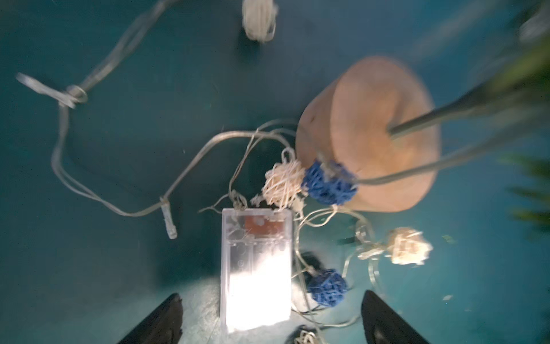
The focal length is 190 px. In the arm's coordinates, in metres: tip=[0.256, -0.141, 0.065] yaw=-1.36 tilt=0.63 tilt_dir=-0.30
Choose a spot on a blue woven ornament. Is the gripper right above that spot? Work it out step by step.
Blue woven ornament: pixel (327, 287)
Where the gripper would land: (250, 263)
Offset right in the image ≈ 0.061 m
Offset up in the image ≈ -0.022 m
Image right, in the arm's axes = (cos(yaw), sin(yaw)) = (cos(-1.36), sin(-1.36)) = (0.209, -0.978)
Image up, in the arm's axes = (-sin(yaw), cos(yaw)) = (0.978, 0.209)
Move = offset right · image right + offset up · image up = 0.061 · (0.209, -0.978) + (-0.022) · (0.978, 0.209) = (-0.009, -0.064) m
New position = tip + move = (0.256, -0.141) + (-0.009, -0.064) = (0.247, -0.205) m
Length of the move = √((-0.009)² + (-0.064)²) = 0.065 m
Lined up (within 0.02 m)? 0.065 ≥ 0.02, so no
